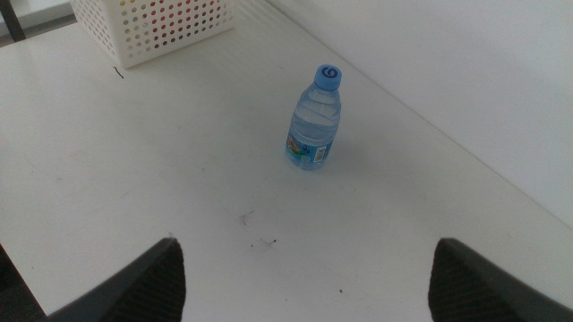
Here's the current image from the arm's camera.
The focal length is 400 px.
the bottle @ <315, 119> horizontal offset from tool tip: 3 centimetres right
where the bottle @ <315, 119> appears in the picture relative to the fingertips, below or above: above
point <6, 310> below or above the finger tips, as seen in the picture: below
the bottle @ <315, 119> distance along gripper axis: 40 centimetres
